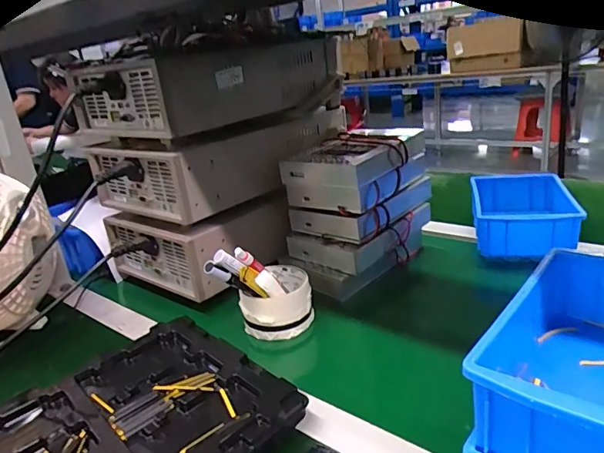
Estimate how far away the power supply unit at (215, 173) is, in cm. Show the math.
Opposite edges: (90, 170), (344, 129)
Actual size: about 38.6 cm
Apparent size = sqrt((344 - 90)^2 + (170 - 129)^2) = 257 px
Focal length: about 470 px
Depth = focal length * actual size / apparent size = 470 * 38.6 / 257 = 70.6 cm
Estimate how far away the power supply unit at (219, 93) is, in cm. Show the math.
Opposite edges: (74, 108), (336, 74)
Actual size: about 38.2 cm
Apparent size = sqrt((336 - 74)^2 + (108 - 74)^2) = 264 px
Depth = focal length * actual size / apparent size = 470 * 38.2 / 264 = 68.0 cm
